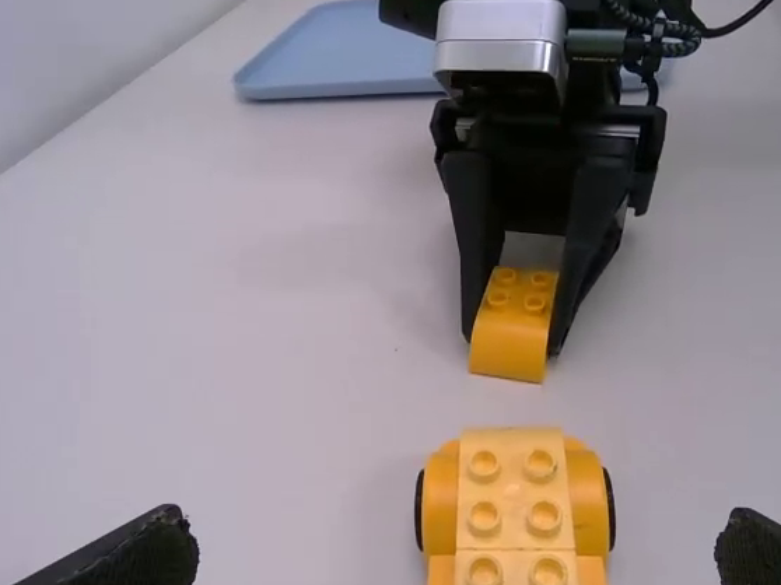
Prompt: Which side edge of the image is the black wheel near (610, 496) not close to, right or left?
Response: Left.

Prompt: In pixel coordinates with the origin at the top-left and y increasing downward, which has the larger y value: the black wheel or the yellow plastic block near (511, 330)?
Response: The black wheel.

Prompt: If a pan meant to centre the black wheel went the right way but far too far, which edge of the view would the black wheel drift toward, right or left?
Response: Left.

